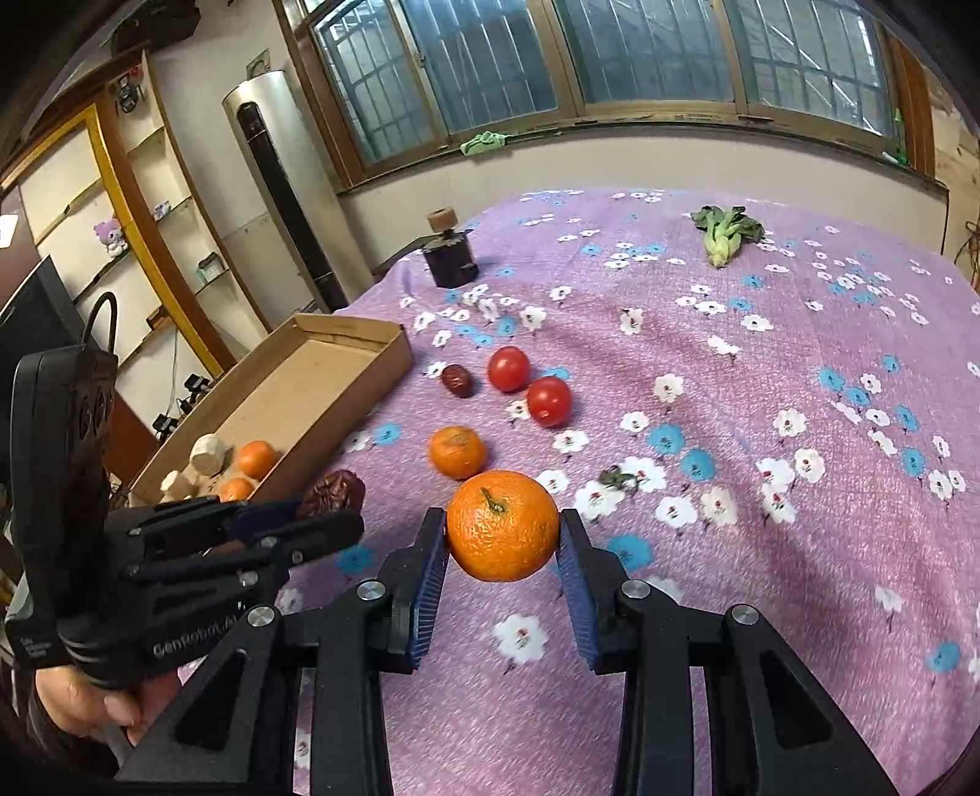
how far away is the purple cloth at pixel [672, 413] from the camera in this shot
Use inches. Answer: about 7.8 inches
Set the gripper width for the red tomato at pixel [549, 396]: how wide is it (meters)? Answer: about 0.027 meters
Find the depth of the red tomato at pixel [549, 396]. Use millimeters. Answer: about 219 millimeters
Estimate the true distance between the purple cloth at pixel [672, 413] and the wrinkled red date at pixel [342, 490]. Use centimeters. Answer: about 18.0 centimeters
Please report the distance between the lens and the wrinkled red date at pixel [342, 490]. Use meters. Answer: about 0.167 meters
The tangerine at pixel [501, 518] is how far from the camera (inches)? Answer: about 4.4 inches
